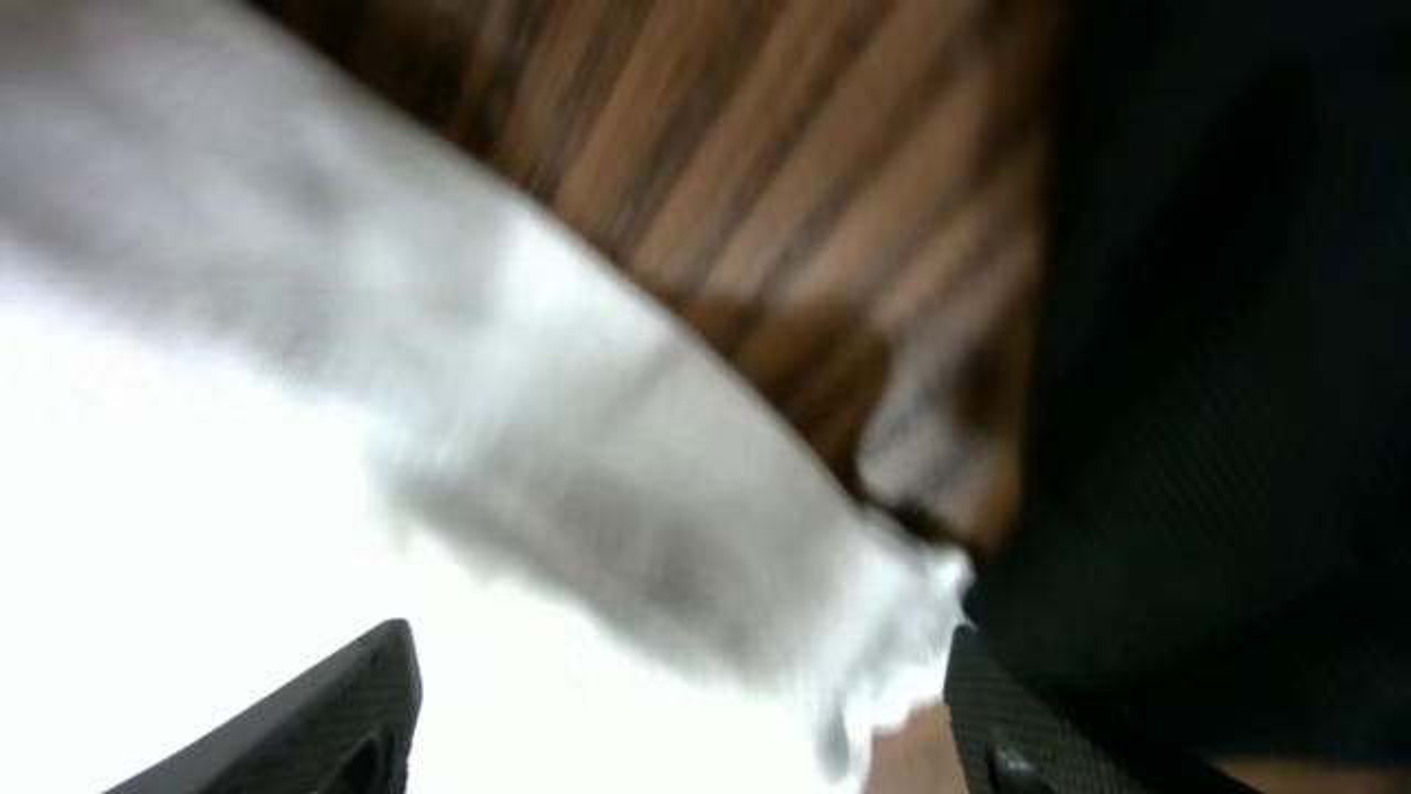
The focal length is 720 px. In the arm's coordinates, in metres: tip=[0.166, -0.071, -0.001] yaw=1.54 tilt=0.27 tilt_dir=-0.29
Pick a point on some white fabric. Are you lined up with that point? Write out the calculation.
White fabric: at (360, 415)
Going straight down, the gripper lands at: (700, 622)
Gap right in the picture ≈ -0.039 m
Gap up in the picture ≈ 0.035 m
Picture right, in the arm's axes = (cos(yaw), sin(yaw)) = (cos(1.54), sin(1.54)) = (0.031, 1.000)
Picture up, in the arm's axes = (-sin(yaw), cos(yaw)) = (-1.000, 0.031)
Move = gap right · picture right + gap up · picture up = -0.039 · (0.031, 1.000) + 0.035 · (-1.000, 0.031) = (-0.036, -0.038) m
Target = tip + move = (0.166, -0.071) + (-0.036, -0.038) = (0.130, -0.109) m
Distance to move = √((-0.036)² + (-0.038)²) = 0.052 m
Lined up (within 0.02 m)? 0.052 ≥ 0.02, so no
